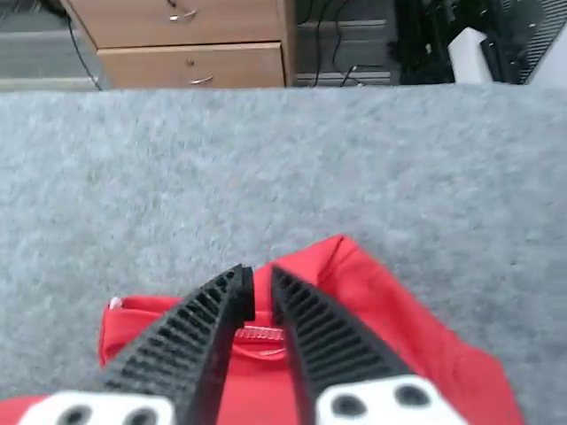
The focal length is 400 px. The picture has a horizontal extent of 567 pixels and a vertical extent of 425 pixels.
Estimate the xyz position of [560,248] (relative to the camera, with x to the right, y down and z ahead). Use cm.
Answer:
(13.9, 2.0, 19.9)

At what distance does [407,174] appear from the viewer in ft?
0.75

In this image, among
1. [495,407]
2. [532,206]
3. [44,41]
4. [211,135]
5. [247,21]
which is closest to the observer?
[495,407]

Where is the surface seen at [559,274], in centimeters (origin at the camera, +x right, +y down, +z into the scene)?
(13.5, 3.2, 19.4)

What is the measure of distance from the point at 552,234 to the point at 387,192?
8.2 cm

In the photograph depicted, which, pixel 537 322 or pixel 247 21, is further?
pixel 247 21

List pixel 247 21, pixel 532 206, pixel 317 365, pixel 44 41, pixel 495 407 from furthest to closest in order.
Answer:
pixel 44 41 > pixel 247 21 > pixel 532 206 > pixel 495 407 > pixel 317 365

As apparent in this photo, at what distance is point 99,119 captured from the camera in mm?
283

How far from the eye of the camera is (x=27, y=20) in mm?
1533

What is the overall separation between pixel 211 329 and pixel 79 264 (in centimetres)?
17.3

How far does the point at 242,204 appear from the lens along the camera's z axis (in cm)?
23.9

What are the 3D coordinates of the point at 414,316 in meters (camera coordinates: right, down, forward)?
(0.060, 0.048, 0.178)

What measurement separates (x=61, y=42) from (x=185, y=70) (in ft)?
2.16

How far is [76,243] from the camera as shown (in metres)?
0.25

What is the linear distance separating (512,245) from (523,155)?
0.05 meters

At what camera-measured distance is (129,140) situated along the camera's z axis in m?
0.27

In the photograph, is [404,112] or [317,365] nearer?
[317,365]

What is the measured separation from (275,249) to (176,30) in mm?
927

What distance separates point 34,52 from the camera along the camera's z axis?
1.45 m

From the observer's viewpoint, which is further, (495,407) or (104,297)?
(104,297)

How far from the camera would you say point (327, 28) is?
121.0 cm

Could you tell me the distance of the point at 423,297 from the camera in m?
0.20

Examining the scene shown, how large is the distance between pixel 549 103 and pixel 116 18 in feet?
3.32
